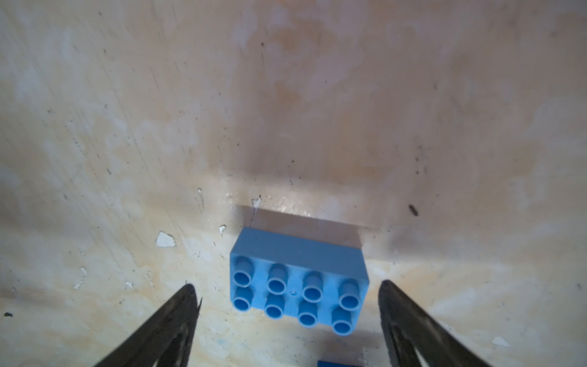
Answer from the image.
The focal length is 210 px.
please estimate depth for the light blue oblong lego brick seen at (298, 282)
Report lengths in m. Estimated at 0.096 m.
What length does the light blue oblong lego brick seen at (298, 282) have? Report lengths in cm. Probably 6.4 cm.
